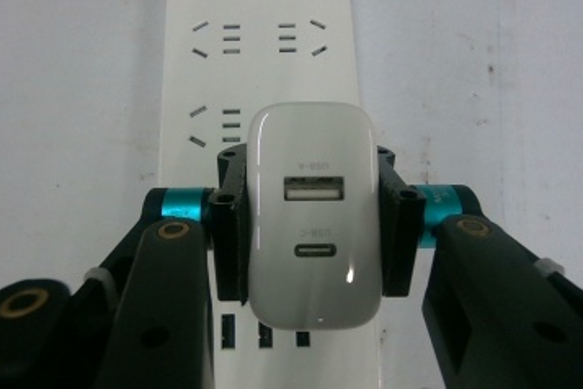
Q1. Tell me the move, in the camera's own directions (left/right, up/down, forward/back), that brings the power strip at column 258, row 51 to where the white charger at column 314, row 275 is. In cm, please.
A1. 1.7 centimetres right, 8.5 centimetres down and 6.4 centimetres back

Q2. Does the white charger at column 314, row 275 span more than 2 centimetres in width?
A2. Yes

